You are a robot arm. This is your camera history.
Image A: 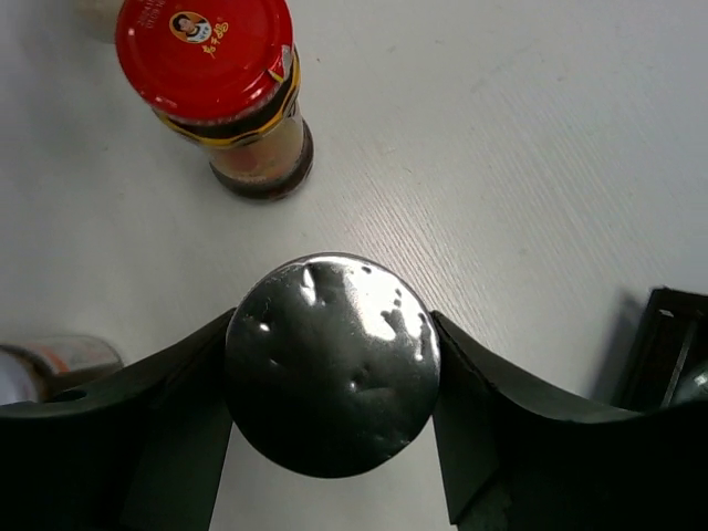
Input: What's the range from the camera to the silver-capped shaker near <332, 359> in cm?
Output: 10.6
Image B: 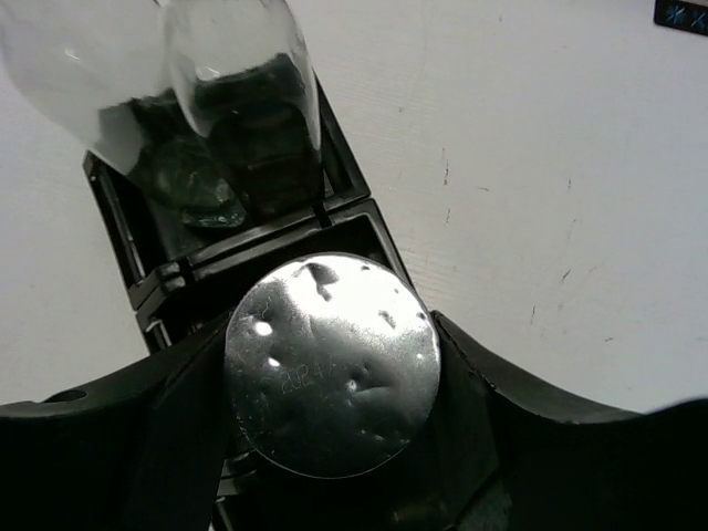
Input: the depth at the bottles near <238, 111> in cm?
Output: 16.8
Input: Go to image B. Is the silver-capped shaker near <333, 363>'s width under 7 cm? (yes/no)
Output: Yes
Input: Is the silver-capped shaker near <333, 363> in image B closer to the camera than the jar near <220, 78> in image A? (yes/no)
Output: Yes
